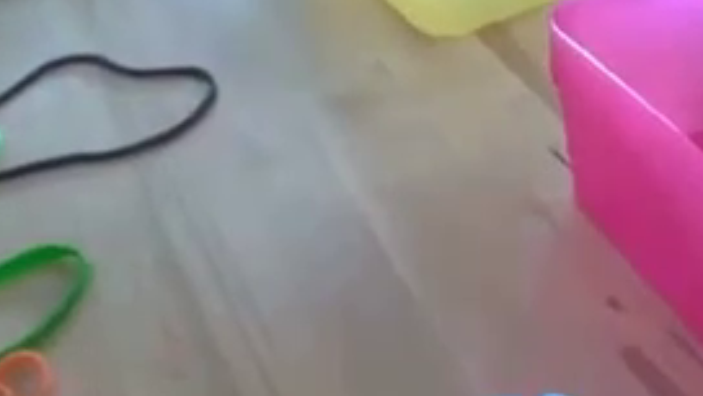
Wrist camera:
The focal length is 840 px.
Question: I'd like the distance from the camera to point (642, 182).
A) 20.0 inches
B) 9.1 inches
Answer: B

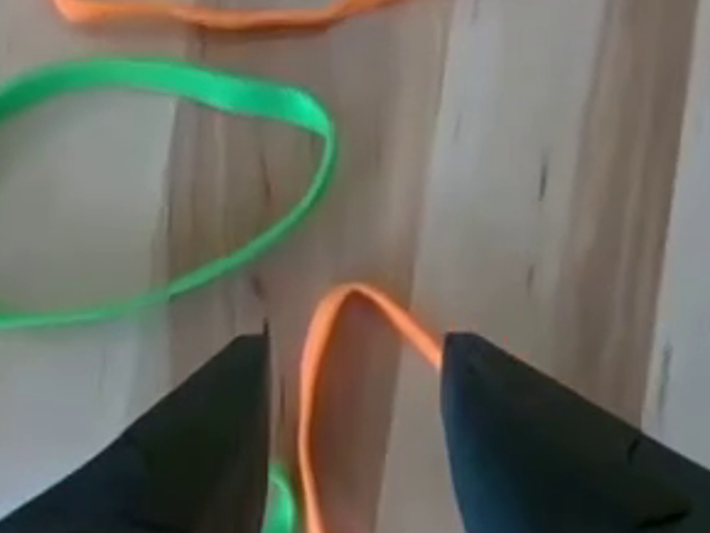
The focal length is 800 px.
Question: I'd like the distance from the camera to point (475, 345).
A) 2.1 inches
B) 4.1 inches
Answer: B

